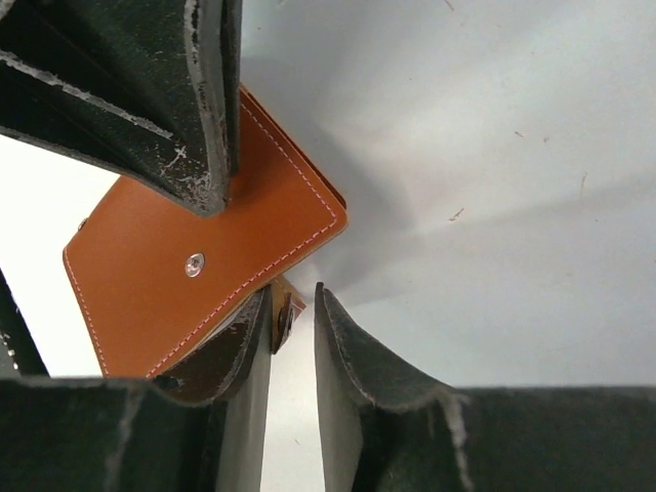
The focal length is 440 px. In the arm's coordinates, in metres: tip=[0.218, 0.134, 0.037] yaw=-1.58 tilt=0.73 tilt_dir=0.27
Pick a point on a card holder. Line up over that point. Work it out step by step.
Card holder: pixel (167, 267)
Where the gripper would land: (310, 274)
Gap right in the picture ≈ -0.046 m
Gap up in the picture ≈ 0.008 m
Picture right, in the arm's axes = (cos(yaw), sin(yaw)) = (cos(-1.58), sin(-1.58)) = (-0.009, -1.000)
Picture up, in the arm's axes = (-sin(yaw), cos(yaw)) = (1.000, -0.009)
Move = gap right * picture right + gap up * picture up = -0.046 * (-0.009, -1.000) + 0.008 * (1.000, -0.009) = (0.008, 0.046) m
New position = tip + move = (0.218, 0.134) + (0.008, 0.046) = (0.226, 0.180) m
Distance to move = sqrt(0.008^2 + 0.046^2) = 0.047 m
Already lined up (within 0.02 m)? 0.047 >= 0.02, so no
